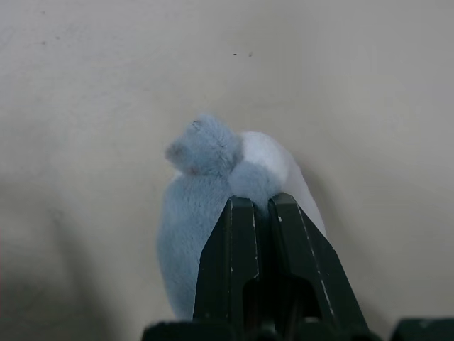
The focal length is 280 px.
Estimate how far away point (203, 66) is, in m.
0.170
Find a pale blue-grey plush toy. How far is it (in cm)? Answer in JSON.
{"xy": [221, 163], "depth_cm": 9.7}
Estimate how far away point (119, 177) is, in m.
0.146
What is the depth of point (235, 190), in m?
0.091
